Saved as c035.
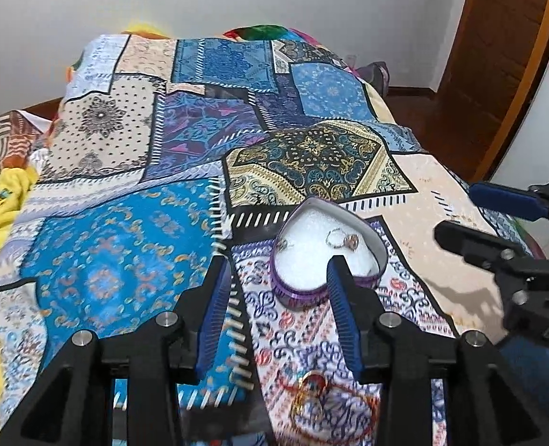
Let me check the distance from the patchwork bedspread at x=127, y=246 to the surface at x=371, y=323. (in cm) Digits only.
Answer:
26.4
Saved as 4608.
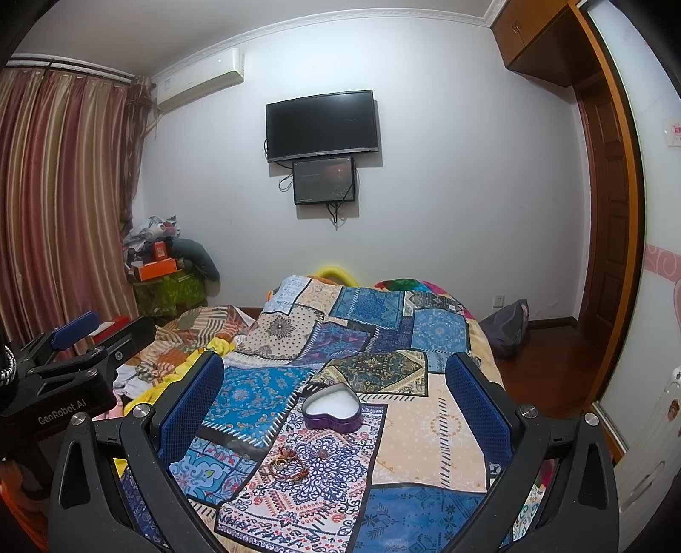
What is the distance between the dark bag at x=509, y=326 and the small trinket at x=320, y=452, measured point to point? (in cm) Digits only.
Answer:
156.0
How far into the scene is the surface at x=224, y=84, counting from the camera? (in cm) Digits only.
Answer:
152.7
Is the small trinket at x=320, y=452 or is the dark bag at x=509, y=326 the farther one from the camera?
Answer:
dark bag
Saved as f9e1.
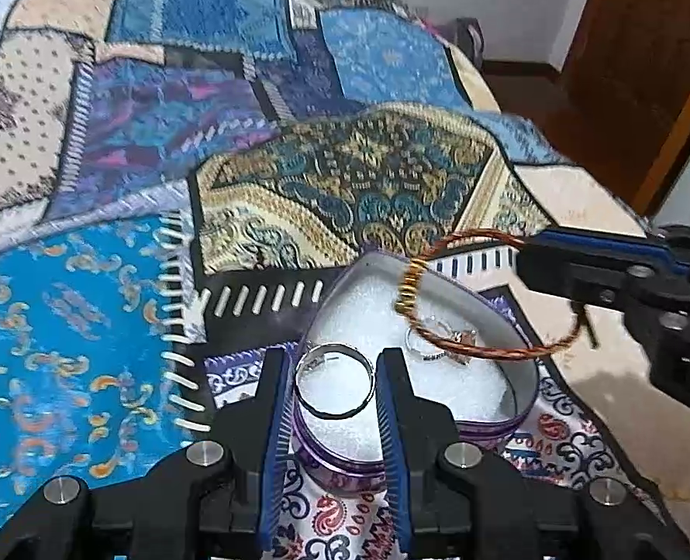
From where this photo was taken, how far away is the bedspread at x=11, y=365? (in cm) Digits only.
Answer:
18.9
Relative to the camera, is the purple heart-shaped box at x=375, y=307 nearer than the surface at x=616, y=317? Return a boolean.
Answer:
True
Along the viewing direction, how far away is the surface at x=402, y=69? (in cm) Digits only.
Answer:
62.6
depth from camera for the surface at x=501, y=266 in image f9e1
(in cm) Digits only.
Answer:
27.4
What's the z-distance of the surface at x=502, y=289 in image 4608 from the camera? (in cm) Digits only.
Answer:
163.4
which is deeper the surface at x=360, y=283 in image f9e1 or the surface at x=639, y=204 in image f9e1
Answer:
surface at x=639, y=204 in image f9e1
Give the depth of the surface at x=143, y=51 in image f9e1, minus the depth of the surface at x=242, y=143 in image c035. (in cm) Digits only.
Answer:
7.9
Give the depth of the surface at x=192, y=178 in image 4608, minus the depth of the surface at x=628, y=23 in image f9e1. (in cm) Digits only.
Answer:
27.1
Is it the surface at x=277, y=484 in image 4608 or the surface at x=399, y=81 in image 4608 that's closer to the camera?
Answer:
surface at x=277, y=484 in image 4608
